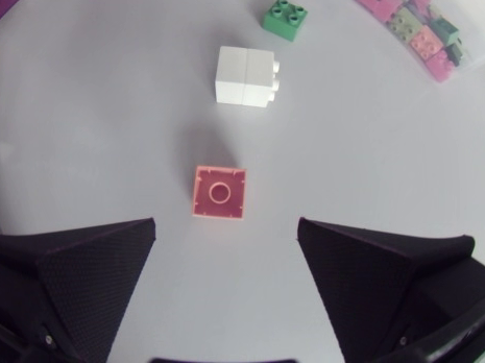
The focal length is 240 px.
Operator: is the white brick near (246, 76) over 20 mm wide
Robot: Yes
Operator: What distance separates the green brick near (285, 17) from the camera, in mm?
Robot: 177
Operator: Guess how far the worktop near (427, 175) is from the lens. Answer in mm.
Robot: 169
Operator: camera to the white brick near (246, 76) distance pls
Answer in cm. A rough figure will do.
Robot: 15
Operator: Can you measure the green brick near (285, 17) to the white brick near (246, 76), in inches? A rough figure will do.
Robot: 3
